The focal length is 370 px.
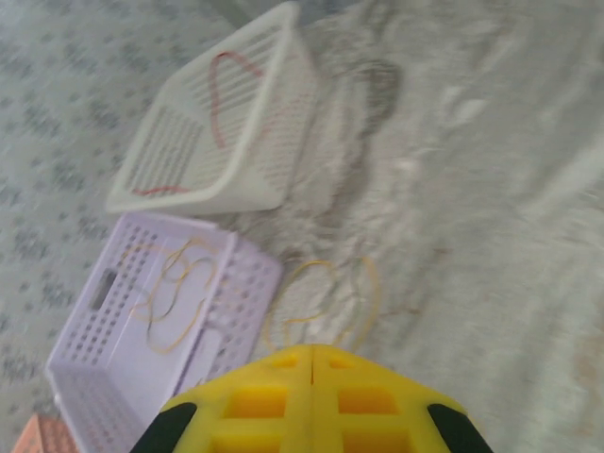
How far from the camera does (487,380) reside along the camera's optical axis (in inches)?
9.20

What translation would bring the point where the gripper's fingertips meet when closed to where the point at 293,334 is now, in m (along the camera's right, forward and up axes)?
(-0.014, 0.264, -0.068)

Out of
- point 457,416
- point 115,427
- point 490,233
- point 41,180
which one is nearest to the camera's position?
point 457,416

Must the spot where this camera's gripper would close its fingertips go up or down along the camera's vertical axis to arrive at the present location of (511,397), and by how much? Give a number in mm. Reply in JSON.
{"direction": "down", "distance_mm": 68}

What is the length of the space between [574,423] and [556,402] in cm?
1.2

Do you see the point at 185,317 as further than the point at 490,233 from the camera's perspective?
Yes

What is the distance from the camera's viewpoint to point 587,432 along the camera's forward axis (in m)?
0.194

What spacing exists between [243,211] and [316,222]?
0.141 m

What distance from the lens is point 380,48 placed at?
0.455m

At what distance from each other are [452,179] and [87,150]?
0.558m

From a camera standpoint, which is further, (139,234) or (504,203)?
(139,234)

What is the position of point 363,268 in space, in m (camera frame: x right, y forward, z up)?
(0.052, 0.334, -0.037)

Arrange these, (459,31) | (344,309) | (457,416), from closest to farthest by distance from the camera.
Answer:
(457,416), (344,309), (459,31)

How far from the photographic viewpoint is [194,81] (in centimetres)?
61.7

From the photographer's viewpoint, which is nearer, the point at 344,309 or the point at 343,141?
the point at 344,309

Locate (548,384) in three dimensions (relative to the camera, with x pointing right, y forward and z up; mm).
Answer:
(141, 213, -91)

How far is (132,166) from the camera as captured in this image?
608mm

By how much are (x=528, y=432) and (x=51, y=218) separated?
64.3cm

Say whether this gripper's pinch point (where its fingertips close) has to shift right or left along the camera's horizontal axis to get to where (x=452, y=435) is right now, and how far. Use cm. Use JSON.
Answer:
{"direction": "right", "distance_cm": 2.1}

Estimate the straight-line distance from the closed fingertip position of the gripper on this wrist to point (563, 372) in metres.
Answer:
0.194

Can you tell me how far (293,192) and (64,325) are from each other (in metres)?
0.402

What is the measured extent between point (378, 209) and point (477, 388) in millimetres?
172

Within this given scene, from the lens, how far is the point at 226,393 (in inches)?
2.67

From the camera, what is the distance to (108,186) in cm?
61.5

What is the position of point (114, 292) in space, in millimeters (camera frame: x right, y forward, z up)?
(-301, 577, -102)

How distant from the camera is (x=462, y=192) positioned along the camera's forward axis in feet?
0.985

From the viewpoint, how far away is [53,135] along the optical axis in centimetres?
55.8
